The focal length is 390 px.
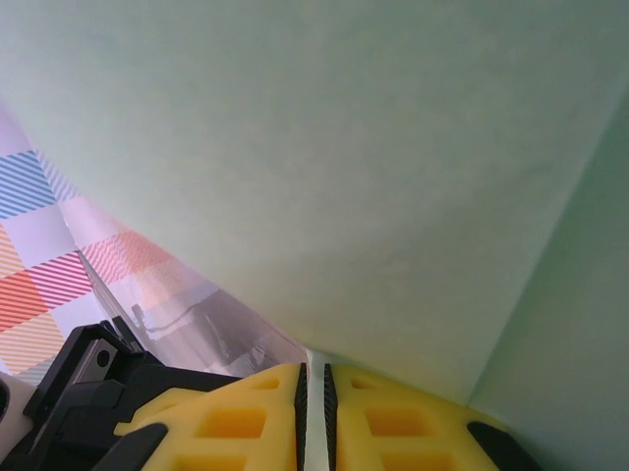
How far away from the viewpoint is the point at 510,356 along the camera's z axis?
5.5cm

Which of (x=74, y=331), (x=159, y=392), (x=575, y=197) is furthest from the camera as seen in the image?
(x=74, y=331)

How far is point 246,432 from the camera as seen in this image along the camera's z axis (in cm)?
7.1

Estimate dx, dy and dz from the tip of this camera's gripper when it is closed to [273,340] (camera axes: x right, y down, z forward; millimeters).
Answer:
(-14, 0, 36)

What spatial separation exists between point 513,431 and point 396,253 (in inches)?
1.31

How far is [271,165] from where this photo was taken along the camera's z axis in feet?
0.27

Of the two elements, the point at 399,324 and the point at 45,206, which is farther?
the point at 45,206

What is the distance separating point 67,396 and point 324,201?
10.7cm

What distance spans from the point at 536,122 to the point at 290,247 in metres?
0.06

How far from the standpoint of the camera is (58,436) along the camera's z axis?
0.11 metres

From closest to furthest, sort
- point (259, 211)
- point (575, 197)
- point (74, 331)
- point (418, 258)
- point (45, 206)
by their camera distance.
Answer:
1. point (575, 197)
2. point (418, 258)
3. point (259, 211)
4. point (74, 331)
5. point (45, 206)

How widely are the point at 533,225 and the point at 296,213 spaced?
48mm

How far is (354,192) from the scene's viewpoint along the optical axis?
0.222ft

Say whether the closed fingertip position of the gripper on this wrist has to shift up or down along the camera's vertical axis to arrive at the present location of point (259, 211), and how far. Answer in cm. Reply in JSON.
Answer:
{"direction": "up", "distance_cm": 4.1}

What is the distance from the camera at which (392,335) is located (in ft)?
0.24

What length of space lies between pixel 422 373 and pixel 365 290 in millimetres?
18

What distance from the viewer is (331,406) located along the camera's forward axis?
0.07 meters

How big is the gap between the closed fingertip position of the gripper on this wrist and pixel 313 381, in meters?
0.006

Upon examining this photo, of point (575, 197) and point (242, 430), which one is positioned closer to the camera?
point (575, 197)

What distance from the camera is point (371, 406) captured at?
69 mm

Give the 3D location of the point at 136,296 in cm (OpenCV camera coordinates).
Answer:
(-14.4, 5.0, 31.9)

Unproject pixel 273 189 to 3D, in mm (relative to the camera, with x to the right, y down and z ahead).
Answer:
(-8, -11, 86)

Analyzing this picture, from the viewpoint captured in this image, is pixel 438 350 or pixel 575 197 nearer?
pixel 575 197

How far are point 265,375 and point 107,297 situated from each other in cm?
52.0

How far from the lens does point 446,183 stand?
53 millimetres

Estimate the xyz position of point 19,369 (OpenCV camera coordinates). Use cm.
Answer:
(-49.2, 22.4, 64.7)

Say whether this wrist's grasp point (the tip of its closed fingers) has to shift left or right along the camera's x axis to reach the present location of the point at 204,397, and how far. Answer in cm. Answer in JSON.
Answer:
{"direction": "left", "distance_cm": 2.1}
